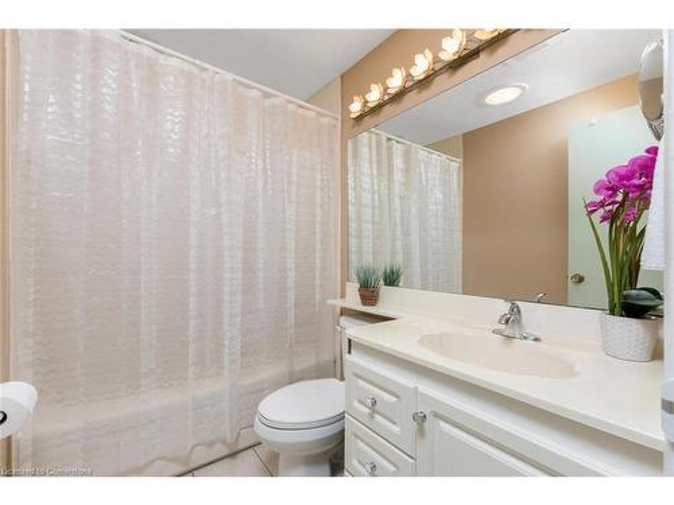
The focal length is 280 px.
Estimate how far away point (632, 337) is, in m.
0.729
